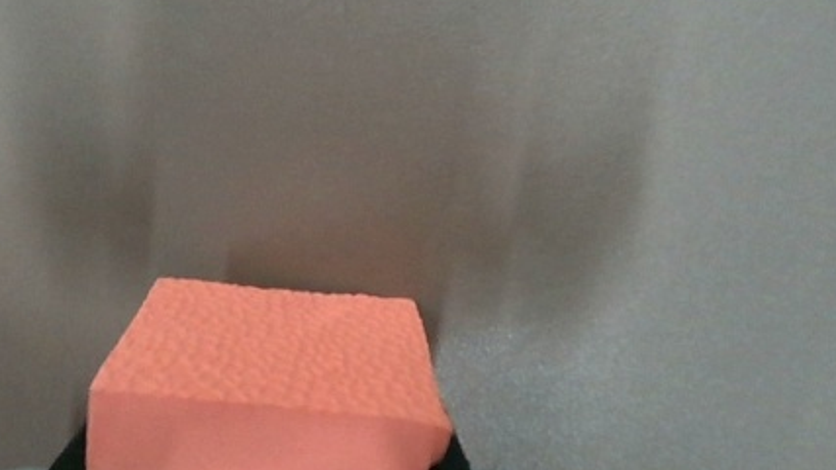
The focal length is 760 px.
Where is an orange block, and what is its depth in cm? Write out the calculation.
Position in the image: (267, 425)
Edge pixels: (89, 454), (429, 466)
Apparent size = √((429 - 89)² + (466 - 454)²) = 340 px
Physical size ≈ 5.4 cm
Distance from the camera = focal length × physical size / apparent size = 760 × 5.4 / 340 = 12.1 cm
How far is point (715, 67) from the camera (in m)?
0.155
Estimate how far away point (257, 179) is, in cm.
17.8
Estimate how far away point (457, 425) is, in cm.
17.9
